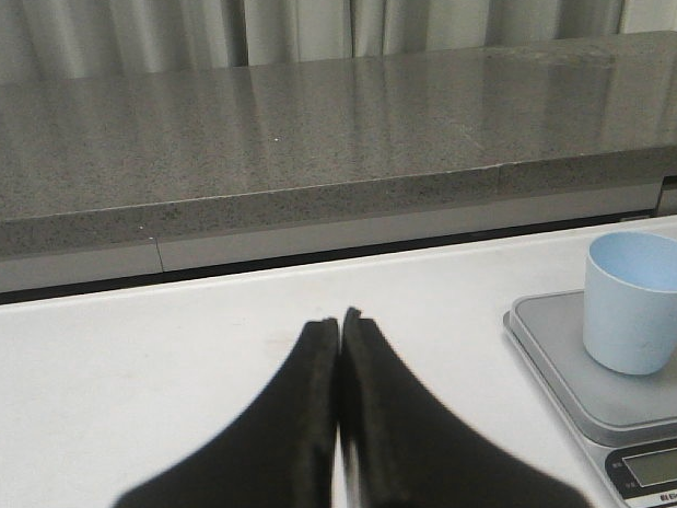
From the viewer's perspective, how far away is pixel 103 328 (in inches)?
20.49

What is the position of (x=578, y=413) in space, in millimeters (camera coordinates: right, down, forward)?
(164, 108, 374)

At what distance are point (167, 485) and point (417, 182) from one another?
1.733ft

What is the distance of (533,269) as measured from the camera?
22.66 inches

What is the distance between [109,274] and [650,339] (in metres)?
0.50

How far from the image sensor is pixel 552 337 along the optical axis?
43.1 cm

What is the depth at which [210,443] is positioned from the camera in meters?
0.07

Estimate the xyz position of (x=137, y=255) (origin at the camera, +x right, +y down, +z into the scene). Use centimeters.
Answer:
(-21.1, 0.1, 56.6)

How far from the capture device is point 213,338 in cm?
50.2

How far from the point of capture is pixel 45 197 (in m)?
0.56

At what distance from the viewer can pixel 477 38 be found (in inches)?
44.78

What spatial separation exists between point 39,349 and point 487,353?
1.319 ft

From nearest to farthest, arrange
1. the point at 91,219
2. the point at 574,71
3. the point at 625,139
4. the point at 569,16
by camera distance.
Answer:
the point at 91,219 < the point at 625,139 < the point at 574,71 < the point at 569,16

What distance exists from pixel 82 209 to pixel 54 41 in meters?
0.64

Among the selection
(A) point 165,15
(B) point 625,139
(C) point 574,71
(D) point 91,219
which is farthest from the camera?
(A) point 165,15

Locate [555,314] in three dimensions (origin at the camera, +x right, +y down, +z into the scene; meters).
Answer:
(0.181, 0.051, 0.454)

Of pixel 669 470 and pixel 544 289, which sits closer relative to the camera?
pixel 669 470

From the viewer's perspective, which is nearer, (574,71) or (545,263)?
(545,263)

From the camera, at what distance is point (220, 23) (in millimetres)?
1028

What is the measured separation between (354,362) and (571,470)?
0.34m

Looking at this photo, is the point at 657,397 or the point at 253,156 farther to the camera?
the point at 253,156

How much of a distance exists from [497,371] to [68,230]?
0.42 metres

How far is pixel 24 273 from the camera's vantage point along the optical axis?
0.55 meters
